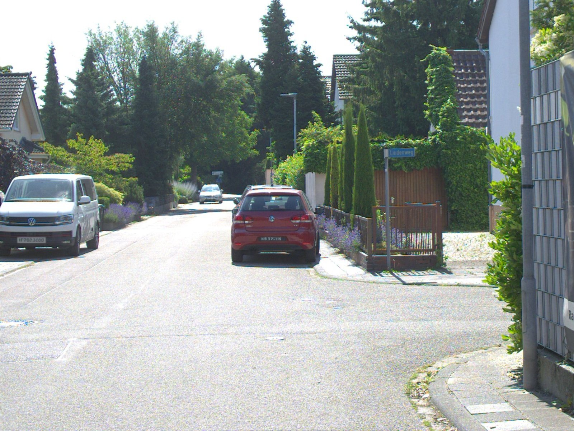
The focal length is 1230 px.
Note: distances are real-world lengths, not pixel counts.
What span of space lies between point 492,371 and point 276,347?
2453 millimetres

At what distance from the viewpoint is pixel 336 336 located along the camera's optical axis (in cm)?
1255

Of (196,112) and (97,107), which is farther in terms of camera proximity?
(196,112)

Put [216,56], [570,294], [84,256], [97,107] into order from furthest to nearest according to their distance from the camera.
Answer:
[216,56], [97,107], [84,256], [570,294]

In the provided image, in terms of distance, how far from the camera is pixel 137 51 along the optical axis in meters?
73.5

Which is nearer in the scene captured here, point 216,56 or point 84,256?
point 84,256

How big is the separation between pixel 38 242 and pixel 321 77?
159ft

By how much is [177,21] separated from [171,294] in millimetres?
57025

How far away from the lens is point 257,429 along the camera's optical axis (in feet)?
25.8

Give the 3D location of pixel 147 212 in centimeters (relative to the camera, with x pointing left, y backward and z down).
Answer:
(614, -5421, -12)

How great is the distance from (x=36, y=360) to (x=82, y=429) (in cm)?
349

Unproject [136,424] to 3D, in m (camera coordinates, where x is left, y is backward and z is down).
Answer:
(0.98, -8.04, 1.35)

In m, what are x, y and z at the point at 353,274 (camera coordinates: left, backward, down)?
(-1.17, -21.42, 1.02)

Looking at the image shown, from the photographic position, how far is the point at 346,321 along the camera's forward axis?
45.7ft

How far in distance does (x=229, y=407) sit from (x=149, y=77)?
208 ft

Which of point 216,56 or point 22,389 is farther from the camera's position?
point 216,56

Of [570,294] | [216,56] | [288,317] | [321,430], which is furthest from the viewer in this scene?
[216,56]

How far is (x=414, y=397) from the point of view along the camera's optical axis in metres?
8.99

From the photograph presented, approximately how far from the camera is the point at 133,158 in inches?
2236

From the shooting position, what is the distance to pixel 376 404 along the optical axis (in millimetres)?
8740

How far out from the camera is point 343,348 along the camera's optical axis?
11.7 m

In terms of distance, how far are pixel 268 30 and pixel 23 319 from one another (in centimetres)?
6265

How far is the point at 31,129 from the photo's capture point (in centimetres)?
5585
